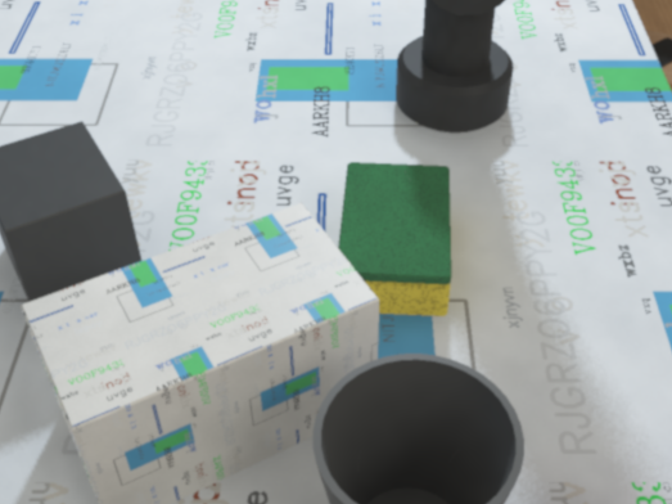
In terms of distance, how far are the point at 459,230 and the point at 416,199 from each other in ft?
0.14

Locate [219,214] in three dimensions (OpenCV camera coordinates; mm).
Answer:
(-68, -22, 528)

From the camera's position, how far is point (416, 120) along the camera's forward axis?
1.906 ft

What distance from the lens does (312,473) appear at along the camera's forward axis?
1.319 ft

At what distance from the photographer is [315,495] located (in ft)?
1.29

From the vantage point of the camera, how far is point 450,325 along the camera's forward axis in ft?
1.52

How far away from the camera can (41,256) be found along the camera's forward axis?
0.44 metres

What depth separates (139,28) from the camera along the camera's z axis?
0.68m

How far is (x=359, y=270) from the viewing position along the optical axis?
17.70 inches

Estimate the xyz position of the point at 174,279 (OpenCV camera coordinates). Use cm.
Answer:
(-6.9, 1.2, 38.4)

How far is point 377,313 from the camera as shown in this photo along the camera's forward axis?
0.38 meters

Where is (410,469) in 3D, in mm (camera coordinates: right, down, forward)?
(32, 94, 384)

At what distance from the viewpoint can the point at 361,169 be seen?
50.7 centimetres
